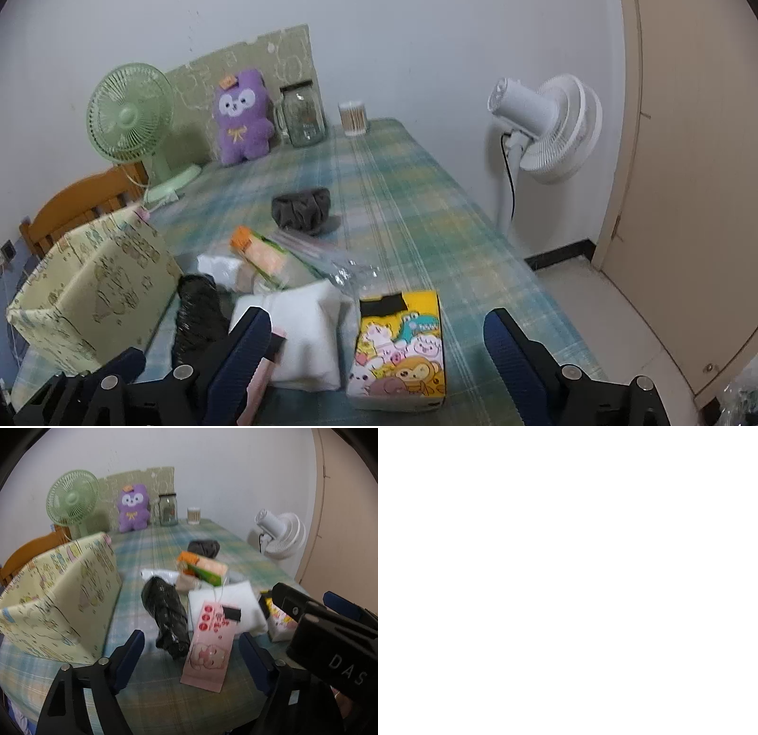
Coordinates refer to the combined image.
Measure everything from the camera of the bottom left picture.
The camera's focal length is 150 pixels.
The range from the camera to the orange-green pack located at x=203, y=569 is 180 millimeters.
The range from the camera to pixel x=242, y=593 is 166 millimeters.
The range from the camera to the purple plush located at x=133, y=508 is 474 millimeters.
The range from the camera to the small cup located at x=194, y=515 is 536 millimeters.
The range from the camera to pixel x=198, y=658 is 126 millimeters.
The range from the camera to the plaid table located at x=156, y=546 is 372 millimeters.
